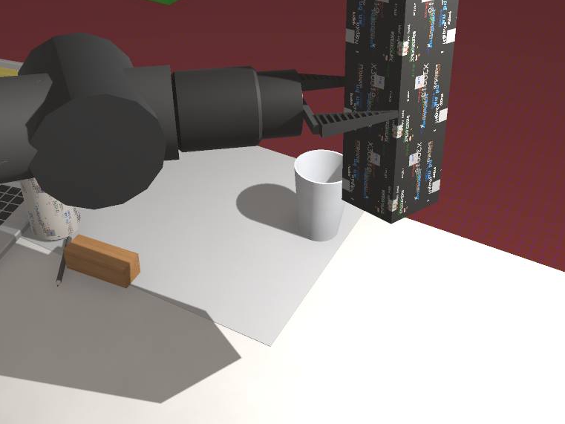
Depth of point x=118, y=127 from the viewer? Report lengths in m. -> About 0.497 m from the camera.
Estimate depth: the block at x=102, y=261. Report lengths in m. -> About 0.876 m.
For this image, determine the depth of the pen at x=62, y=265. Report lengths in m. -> 0.906 m from the camera.
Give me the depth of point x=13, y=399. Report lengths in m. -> Its depth is about 0.747 m.
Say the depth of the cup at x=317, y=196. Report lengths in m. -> Roughly 0.913 m from the viewpoint.
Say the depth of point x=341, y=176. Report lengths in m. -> About 0.965 m from the camera.
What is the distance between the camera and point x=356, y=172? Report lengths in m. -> About 0.607 m from the camera.
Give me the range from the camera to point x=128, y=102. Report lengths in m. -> Estimated at 0.488 m.
